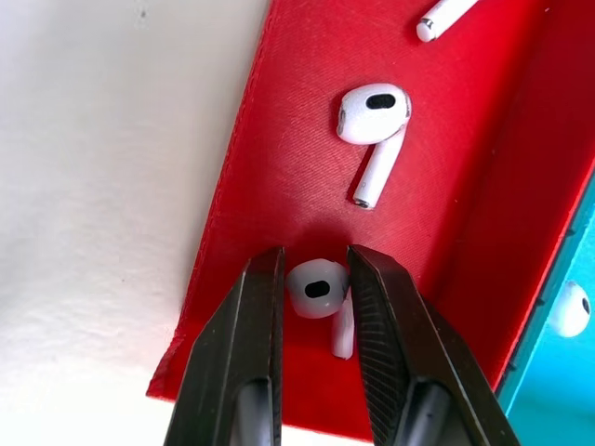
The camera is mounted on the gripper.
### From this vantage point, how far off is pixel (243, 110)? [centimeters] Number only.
9.6

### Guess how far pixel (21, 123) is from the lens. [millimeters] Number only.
94

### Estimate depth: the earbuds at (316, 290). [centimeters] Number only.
9.3

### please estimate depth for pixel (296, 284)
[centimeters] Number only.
9.4

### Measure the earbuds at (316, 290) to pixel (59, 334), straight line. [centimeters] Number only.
7.7

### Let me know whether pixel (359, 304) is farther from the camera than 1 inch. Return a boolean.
True

